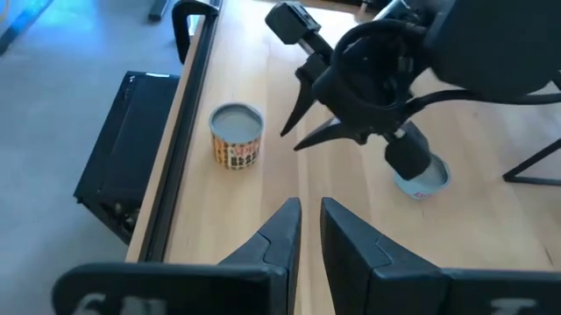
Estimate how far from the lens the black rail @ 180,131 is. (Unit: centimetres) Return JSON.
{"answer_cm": 37.7}
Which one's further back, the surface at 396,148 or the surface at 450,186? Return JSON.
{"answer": "surface at 450,186"}
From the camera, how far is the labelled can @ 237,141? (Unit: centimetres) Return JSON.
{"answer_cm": 33.2}
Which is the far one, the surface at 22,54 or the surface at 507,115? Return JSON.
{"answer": "surface at 22,54"}
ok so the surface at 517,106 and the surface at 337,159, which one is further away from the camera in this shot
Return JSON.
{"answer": "surface at 517,106"}
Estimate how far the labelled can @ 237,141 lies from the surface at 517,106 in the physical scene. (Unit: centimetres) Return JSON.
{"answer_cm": 54.9}
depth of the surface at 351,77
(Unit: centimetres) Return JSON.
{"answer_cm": 18.4}
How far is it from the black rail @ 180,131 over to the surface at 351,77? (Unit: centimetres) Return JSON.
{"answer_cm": 26.6}
